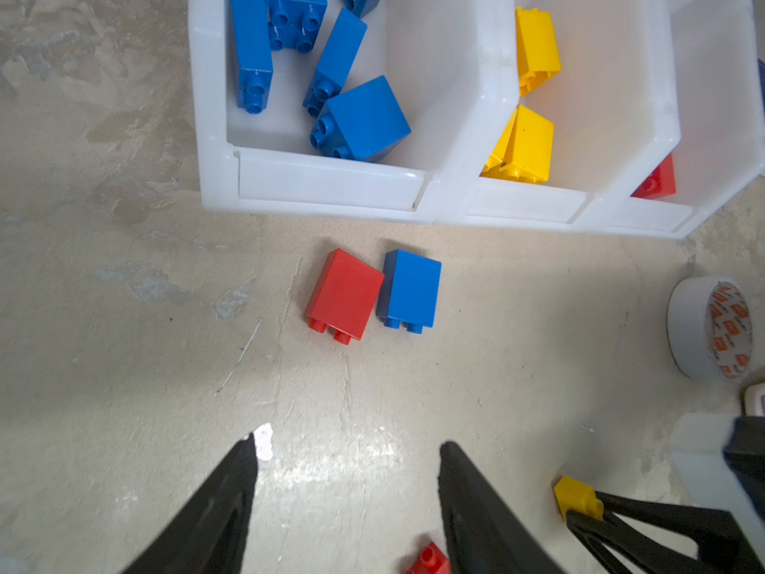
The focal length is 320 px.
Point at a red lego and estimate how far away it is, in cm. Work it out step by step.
Pixel: (347, 290)
Edge pixels: (332, 328), (359, 260)
Apparent size = √((359 - 332)² + (328 - 260)²) = 73 px
Actual size ≈ 3.8 cm
Depth = focal length × actual size / apparent size = 320 × 3.8 / 73 = 16.7 cm
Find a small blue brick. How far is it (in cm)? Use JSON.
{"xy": [248, 37], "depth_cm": 14.9}
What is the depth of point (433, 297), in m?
0.195
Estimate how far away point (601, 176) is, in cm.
20.3
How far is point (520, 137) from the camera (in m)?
0.203
